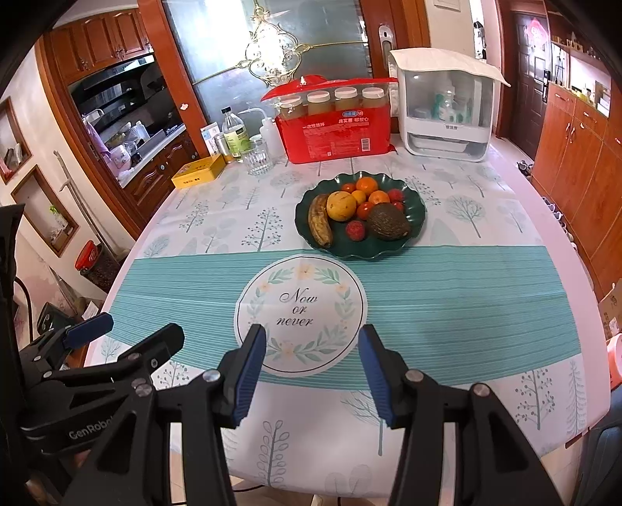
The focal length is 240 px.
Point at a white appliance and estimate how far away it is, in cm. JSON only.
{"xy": [446, 88], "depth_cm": 38.0}
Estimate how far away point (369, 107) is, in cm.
45.8
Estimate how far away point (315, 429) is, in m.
0.237
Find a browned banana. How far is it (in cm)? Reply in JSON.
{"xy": [318, 216], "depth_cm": 39.9}
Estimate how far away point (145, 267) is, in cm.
48.8
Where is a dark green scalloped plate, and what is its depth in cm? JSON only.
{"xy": [344, 248], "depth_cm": 38.6}
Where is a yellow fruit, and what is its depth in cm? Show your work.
Location: (342, 204)
Endpoints: (326, 206), (356, 206)
Apparent size = 356 - 326 = 30 px
Real size ≈ 5.2 cm
Depth = focal length · real size / apparent size = 240 · 5.2 / 30 = 41.6 cm
